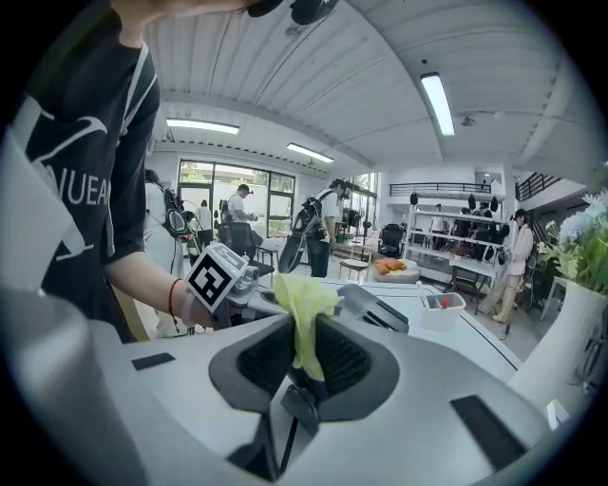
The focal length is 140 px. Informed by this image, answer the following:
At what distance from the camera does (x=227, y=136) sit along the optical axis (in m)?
2.545

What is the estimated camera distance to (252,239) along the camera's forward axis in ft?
6.482

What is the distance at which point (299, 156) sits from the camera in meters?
3.727

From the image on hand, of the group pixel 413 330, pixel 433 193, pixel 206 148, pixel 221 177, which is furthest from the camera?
pixel 221 177

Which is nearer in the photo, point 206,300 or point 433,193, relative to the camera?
point 206,300

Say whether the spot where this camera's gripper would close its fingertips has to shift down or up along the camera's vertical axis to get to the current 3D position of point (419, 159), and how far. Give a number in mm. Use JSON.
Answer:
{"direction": "up", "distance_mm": 2082}

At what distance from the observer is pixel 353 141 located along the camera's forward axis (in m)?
2.722

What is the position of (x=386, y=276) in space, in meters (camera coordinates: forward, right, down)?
(2.292, 1.364, 0.585)

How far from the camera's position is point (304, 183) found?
4.479 m

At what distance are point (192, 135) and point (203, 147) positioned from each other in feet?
1.701

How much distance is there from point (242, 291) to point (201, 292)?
5.7 centimetres

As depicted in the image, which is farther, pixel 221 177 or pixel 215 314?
pixel 221 177

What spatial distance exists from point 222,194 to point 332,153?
10.287ft

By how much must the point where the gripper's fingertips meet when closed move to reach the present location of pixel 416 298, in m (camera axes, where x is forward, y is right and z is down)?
(0.364, 0.440, 0.168)

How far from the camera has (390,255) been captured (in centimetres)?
305.8

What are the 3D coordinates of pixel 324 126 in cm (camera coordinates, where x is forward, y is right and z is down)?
(229.5, 31.2, -224.8)

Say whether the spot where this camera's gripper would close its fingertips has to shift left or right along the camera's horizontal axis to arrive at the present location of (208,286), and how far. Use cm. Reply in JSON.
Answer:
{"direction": "left", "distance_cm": 12.6}

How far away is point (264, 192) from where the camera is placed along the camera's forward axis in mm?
4114

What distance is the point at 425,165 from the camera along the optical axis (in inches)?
102.16

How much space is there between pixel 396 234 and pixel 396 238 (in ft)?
0.307

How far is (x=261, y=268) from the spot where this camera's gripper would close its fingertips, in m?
1.785

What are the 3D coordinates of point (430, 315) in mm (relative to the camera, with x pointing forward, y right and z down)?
(283, 323, 191)

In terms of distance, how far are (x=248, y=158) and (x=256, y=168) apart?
0.418 m

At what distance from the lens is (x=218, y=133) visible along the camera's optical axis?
236.9 cm

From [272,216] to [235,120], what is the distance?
278.8 cm

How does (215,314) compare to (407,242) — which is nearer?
(215,314)

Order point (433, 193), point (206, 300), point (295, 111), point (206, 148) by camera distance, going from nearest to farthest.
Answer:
point (206, 300) < point (295, 111) < point (433, 193) < point (206, 148)
